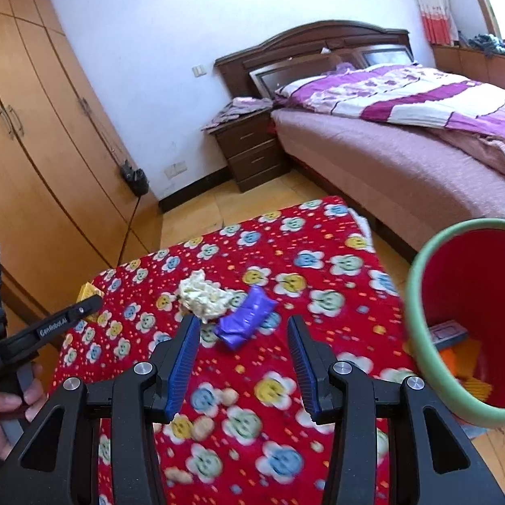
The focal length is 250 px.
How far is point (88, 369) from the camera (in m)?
0.314
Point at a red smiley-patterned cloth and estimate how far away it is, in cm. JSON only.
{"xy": [310, 255], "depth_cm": 32.2}
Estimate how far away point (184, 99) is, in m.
1.589
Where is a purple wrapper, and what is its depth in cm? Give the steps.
Location: (234, 328)
Edges: (223, 341), (266, 295)
Apparent span = √((266 − 223)² + (341 − 295)²) = 63 px
Actual span ≈ 7.0 cm
Distance from the camera = focal length × actual span / apparent span = 250 × 7.0 / 63 = 27.8 cm
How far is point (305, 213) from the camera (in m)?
0.392
